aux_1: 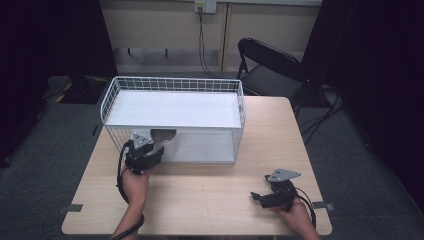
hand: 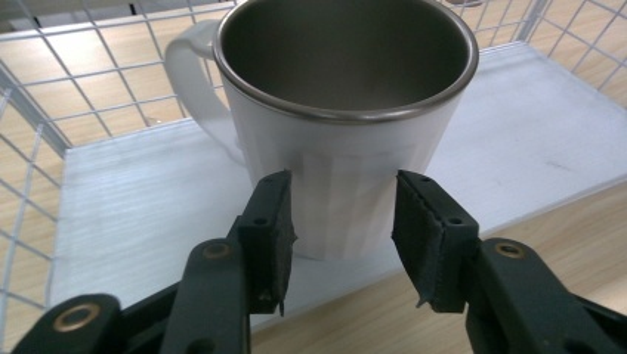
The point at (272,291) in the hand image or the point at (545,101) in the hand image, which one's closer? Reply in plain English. The point at (272,291) in the hand image is nearer the lens.
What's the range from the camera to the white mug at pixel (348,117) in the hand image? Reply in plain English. Maybe 74 millimeters.
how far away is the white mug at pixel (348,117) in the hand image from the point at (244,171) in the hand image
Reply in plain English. It's about 138 millimeters.
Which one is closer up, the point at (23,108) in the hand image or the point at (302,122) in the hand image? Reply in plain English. It's the point at (302,122) in the hand image.
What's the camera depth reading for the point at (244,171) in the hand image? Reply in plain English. Somewhere near 202 millimeters.
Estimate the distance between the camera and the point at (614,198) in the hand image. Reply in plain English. That's 213 millimeters.
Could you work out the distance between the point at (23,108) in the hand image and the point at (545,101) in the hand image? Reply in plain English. I'd say 359 millimeters.
